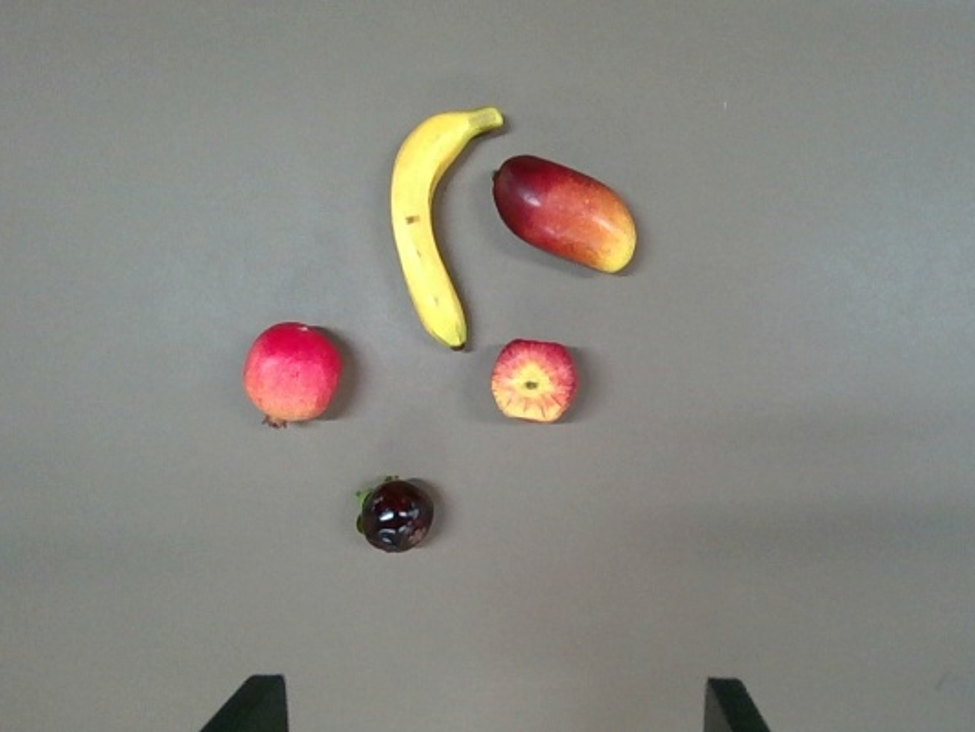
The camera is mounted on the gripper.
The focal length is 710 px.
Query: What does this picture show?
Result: It shows five pieces of fruit or fruit-like items, including a banana, spread out on a plain gray surface.
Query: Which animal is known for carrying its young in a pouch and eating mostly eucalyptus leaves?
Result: The koala carries its young in a pouch and eats mostly eucalyptus leaves.
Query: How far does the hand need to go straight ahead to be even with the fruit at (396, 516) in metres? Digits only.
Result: 0.414
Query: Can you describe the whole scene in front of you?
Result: A yellow banana and a red and yellow mango-like fruit lie near the top of a plain gray surface, with two rounder reddish fruits below them. Closest to my gripper is a shiny, dark purple, round item with a green leafy cap. The dark tips of my gripper show at the bottom edge of the view.
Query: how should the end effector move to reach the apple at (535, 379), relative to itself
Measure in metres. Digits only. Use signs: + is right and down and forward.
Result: [+0.006, -0.080, +0.387]
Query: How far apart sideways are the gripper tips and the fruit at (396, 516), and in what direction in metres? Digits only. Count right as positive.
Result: -0.108
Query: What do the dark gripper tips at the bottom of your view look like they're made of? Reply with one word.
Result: Plastic
